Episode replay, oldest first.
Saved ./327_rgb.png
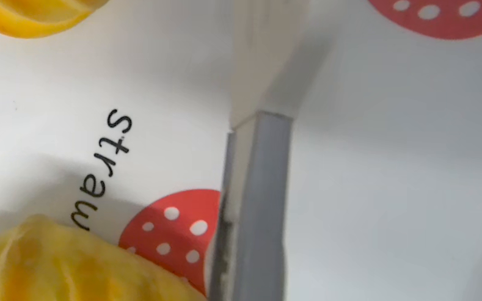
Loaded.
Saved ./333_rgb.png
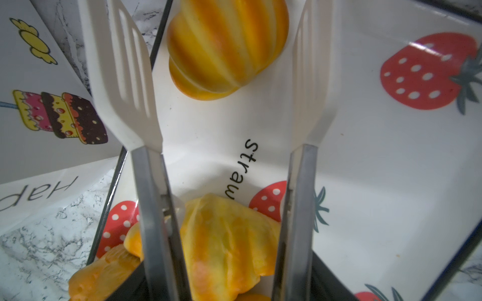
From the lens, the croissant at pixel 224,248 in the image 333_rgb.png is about 113 mm away.
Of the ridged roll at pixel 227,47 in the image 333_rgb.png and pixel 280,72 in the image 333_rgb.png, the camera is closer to the ridged roll at pixel 227,47 in the image 333_rgb.png.
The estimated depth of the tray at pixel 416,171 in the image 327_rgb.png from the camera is 184 mm.
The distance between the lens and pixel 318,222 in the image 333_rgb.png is 142 mm.
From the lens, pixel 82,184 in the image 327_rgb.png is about 173 mm away.
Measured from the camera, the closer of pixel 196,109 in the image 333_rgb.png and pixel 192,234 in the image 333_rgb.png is pixel 192,234 in the image 333_rgb.png.
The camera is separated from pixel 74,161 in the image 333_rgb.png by 125 mm.
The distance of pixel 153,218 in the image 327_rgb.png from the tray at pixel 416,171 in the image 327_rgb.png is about 100 mm.
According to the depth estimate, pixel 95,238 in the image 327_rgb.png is 164 mm from the camera.
